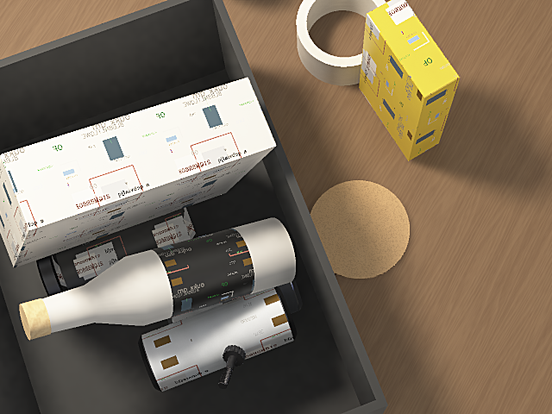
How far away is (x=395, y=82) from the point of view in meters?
0.981

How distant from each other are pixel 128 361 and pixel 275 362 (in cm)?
14.2

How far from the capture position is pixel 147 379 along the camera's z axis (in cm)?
103.2

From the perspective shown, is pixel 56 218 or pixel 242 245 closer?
pixel 56 218

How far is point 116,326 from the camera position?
1047 mm

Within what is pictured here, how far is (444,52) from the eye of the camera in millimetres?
1120

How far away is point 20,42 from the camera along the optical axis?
1140 millimetres

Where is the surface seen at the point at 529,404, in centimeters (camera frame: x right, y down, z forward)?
(23.9, 18.7, 101.5)

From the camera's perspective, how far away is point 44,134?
3.629 ft

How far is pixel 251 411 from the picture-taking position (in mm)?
1019

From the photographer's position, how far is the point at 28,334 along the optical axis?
34.12 inches

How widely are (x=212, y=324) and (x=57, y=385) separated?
0.193m

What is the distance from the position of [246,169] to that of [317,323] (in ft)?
0.618

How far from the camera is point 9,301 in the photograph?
105.8cm

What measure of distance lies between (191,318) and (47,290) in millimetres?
147

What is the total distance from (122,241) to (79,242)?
0.159 feet

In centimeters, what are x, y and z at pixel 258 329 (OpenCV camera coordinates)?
(-1.5, 10.7, 93.8)

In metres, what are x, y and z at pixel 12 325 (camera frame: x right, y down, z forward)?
(-0.255, 0.115, 1.049)

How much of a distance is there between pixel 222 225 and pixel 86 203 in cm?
26.4
